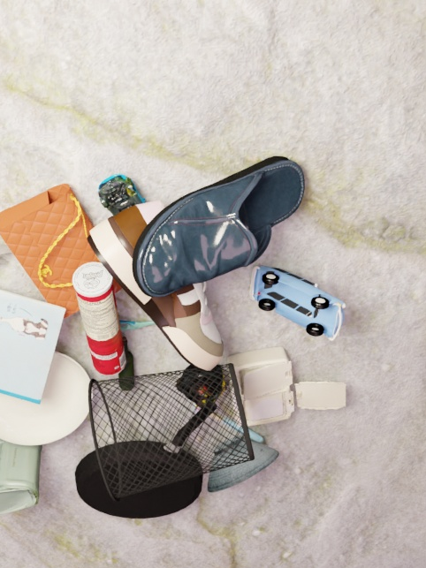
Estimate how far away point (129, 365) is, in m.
1.24
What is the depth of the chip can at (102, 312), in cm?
112.4
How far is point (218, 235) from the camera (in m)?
0.95
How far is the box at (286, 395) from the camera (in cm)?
129.0
